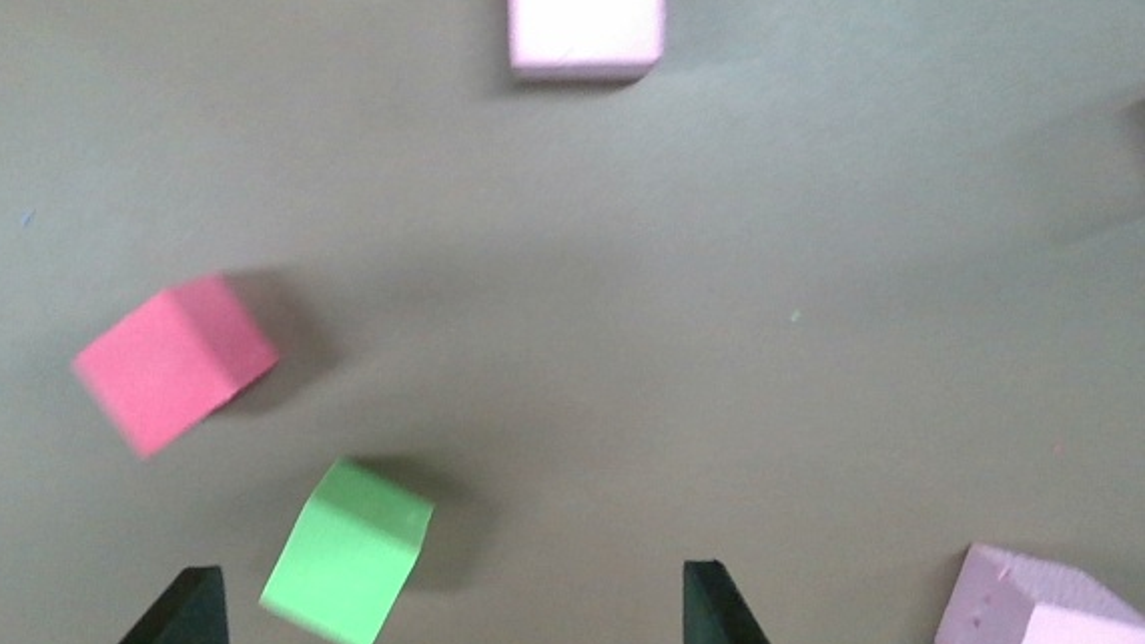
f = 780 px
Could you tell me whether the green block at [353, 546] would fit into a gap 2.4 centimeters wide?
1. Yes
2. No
2
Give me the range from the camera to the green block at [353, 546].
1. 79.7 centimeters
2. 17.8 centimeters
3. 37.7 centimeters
3
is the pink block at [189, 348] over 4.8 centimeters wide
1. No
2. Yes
2
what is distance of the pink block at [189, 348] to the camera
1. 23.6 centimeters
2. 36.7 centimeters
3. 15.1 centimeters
2
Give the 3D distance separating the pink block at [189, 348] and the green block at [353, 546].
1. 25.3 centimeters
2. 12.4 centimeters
2
